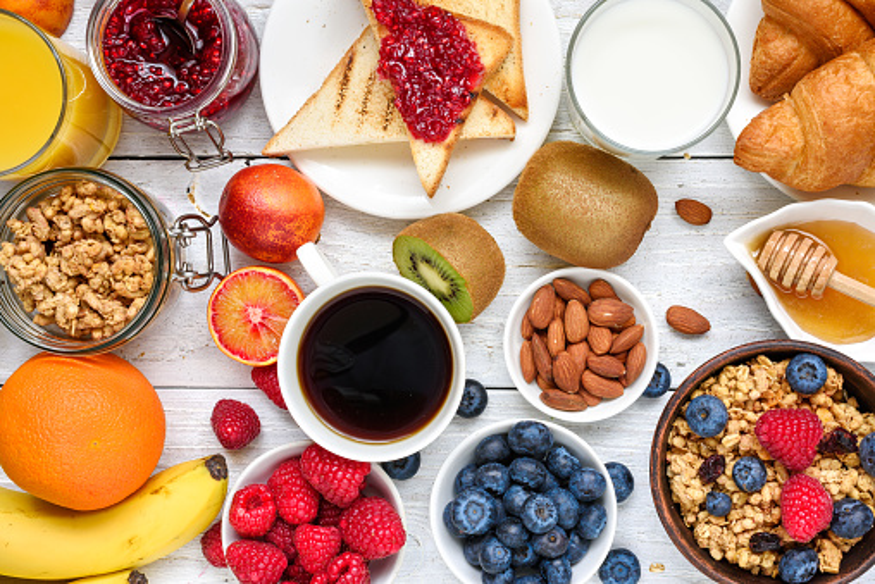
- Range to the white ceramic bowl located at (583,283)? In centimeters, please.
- The camera is 53.0 cm from the white ceramic bowl located at (583,283).
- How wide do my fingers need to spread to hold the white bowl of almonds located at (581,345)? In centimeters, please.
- It measures about 7.4 cm.
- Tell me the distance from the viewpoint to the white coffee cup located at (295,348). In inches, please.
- Roughly 19.6 in.
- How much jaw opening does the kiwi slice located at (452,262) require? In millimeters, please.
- About 52 mm across.
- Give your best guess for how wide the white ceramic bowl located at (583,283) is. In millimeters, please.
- 73 mm, roughly.
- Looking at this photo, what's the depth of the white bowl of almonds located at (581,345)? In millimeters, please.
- Maybe 520 mm.
